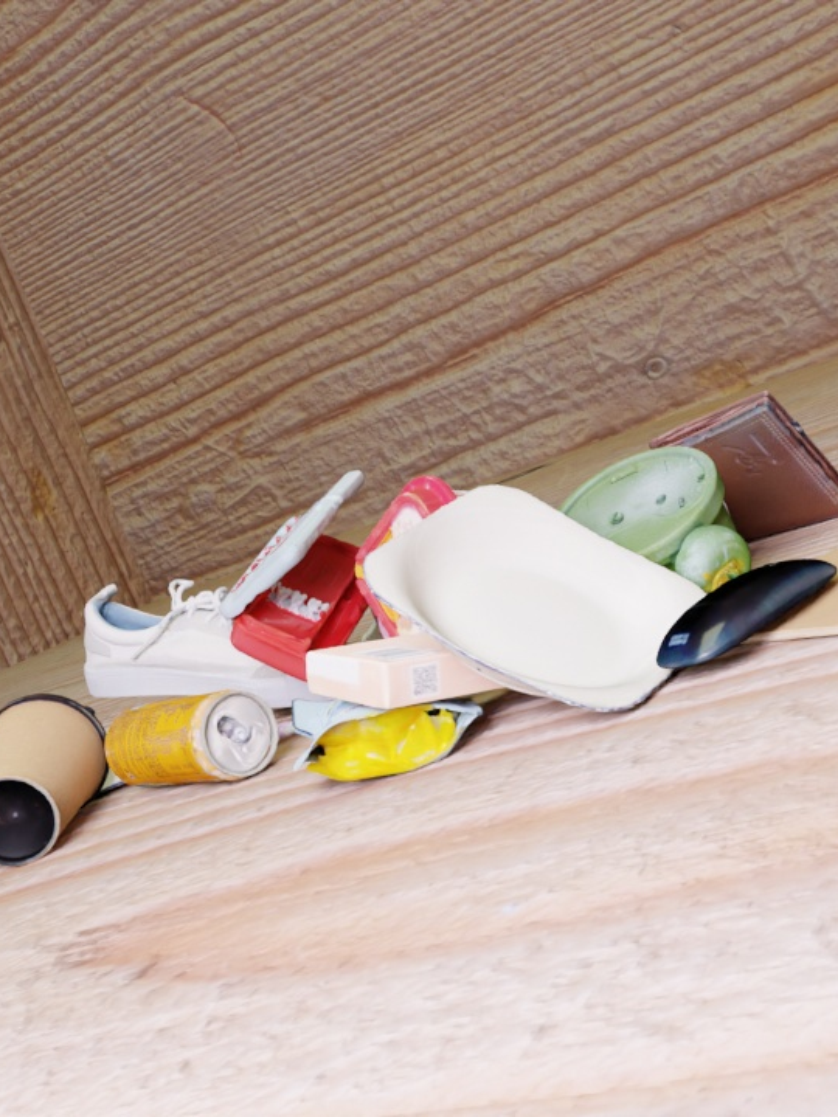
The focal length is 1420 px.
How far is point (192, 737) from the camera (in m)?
0.920
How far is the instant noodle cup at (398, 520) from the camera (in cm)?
103.8
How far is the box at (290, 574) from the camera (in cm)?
105.2
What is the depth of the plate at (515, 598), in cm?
76.6
